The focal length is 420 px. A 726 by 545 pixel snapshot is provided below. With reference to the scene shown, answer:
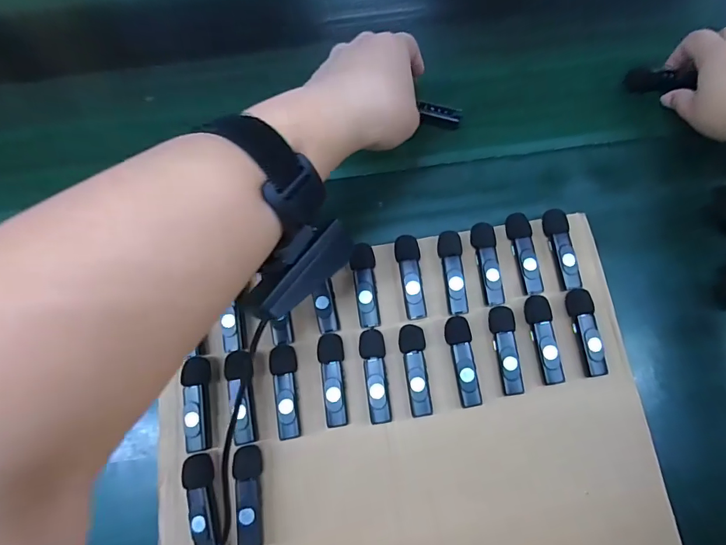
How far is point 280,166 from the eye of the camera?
0.205 metres

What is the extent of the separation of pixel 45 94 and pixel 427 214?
0.923 metres

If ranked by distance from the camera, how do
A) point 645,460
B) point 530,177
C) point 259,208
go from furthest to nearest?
point 530,177 > point 645,460 > point 259,208

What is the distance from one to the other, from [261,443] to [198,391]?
59 mm

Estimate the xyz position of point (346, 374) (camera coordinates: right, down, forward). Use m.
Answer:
(-0.011, 0.076, 0.323)

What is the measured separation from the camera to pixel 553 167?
36.1 centimetres

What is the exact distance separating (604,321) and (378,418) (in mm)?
188

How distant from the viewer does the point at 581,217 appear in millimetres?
333

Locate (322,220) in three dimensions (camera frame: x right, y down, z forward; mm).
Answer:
(-32, -42, 351)

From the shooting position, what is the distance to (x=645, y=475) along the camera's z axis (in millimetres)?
277

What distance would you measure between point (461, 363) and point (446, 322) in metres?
0.033

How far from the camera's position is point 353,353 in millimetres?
325

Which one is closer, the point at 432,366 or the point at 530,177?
the point at 432,366

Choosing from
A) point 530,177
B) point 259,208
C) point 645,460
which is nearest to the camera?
point 259,208

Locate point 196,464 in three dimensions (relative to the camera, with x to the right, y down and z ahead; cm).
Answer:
(-11.3, 13.3, 31.0)

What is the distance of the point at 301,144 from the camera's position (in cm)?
21.5

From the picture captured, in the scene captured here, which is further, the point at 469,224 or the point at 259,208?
the point at 469,224

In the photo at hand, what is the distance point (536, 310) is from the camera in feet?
1.014

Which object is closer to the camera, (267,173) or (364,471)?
(267,173)

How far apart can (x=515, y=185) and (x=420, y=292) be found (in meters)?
0.131

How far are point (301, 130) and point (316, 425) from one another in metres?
0.208

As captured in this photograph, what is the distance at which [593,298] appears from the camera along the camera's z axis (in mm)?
314

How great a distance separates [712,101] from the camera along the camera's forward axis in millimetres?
292
